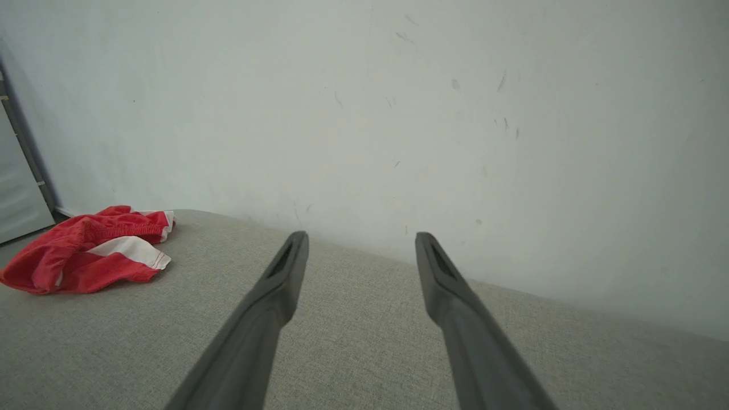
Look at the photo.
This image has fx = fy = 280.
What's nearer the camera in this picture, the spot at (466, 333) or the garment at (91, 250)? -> spot at (466, 333)
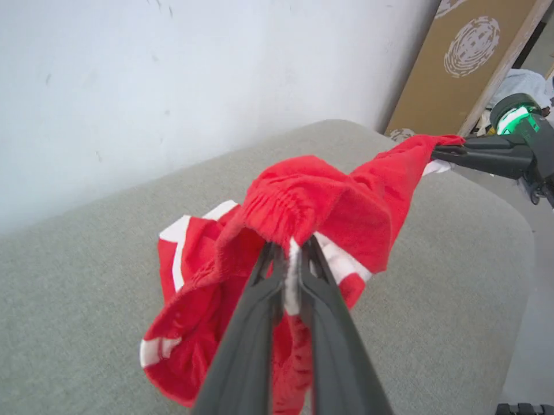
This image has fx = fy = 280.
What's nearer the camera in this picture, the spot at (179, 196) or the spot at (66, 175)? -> spot at (179, 196)
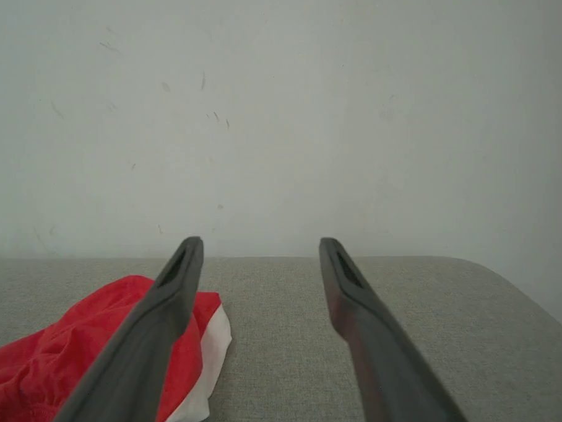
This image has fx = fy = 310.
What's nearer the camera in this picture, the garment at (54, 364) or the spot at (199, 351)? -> garment at (54, 364)
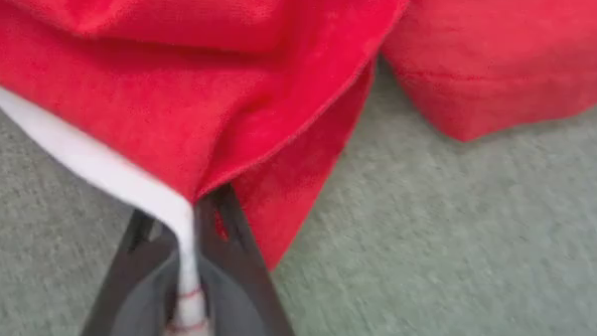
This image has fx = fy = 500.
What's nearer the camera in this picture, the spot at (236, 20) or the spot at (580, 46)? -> spot at (236, 20)
